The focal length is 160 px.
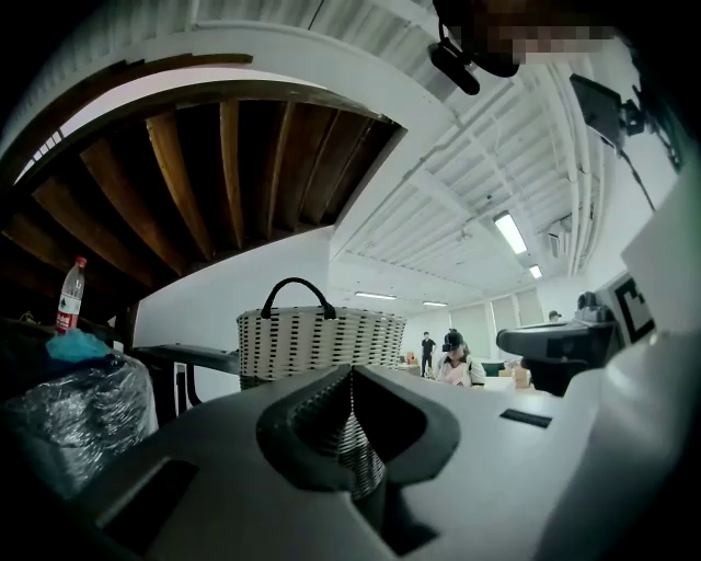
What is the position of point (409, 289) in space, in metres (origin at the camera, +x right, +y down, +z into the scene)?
(1.673, 0.212, 4.380)

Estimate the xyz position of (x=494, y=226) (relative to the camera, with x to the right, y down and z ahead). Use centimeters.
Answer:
(210.5, -80.6, 185.1)

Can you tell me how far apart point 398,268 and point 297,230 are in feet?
7.24

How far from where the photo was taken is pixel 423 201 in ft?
5.44

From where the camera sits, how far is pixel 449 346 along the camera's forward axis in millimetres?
1296

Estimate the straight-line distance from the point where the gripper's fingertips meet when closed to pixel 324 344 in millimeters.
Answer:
180

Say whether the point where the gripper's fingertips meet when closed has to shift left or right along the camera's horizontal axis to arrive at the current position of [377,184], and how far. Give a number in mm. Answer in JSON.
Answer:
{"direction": "right", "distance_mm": 232}

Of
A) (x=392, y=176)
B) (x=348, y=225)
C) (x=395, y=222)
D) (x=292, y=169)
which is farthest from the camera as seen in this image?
(x=395, y=222)

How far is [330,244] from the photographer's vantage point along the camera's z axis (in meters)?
1.93

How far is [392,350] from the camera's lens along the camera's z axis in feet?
1.16

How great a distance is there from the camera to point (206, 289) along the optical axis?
116.7 centimetres

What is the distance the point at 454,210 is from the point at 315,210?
1.45 m

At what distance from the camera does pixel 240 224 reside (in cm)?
113.5

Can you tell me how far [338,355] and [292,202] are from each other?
1.34 meters

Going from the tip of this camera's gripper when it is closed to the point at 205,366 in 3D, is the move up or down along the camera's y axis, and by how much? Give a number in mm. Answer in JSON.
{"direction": "down", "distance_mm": 397}

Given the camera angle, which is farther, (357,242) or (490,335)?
(490,335)

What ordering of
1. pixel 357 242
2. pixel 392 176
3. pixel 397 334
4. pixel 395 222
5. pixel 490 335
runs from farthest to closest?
pixel 490 335
pixel 357 242
pixel 395 222
pixel 392 176
pixel 397 334

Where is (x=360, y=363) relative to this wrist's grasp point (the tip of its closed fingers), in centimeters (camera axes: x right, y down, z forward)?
(1.6, 9.8, 17.9)

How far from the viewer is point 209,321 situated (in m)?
1.13

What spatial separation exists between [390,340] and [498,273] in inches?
182.93

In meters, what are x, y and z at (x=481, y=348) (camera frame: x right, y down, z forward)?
(4.491, 2.261, 4.461)

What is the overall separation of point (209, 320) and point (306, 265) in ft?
3.42

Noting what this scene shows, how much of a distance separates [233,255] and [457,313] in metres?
6.82

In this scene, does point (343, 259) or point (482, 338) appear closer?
point (343, 259)

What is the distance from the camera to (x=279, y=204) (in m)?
1.27

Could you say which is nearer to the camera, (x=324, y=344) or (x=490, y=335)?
(x=324, y=344)

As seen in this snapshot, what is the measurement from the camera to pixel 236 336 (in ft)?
3.98
